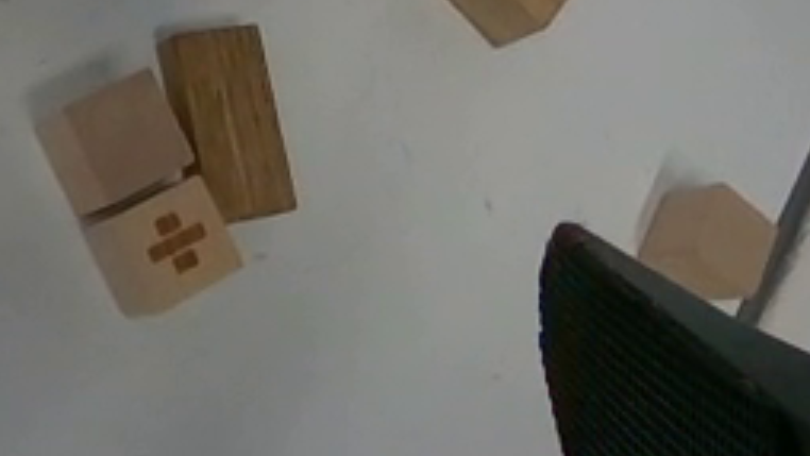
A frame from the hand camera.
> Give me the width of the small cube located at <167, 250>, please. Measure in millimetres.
36 mm.
